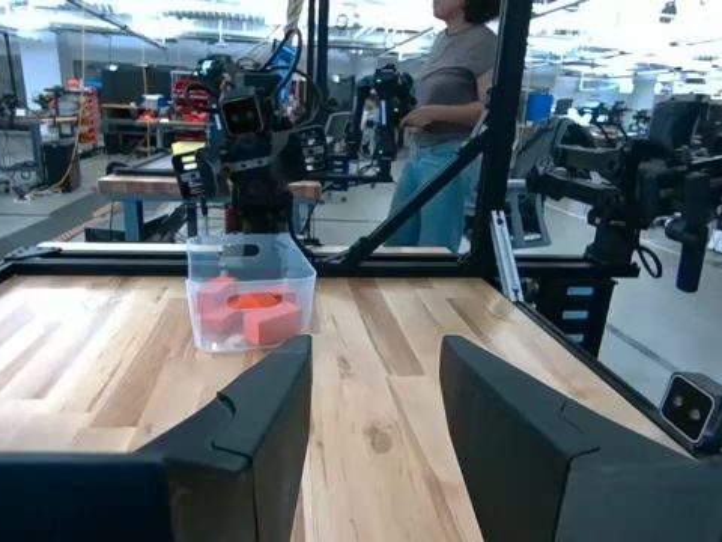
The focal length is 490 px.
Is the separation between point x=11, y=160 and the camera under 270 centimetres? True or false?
false

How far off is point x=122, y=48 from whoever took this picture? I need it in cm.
437.2

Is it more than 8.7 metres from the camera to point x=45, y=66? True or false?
false

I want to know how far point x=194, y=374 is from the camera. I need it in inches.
18.5

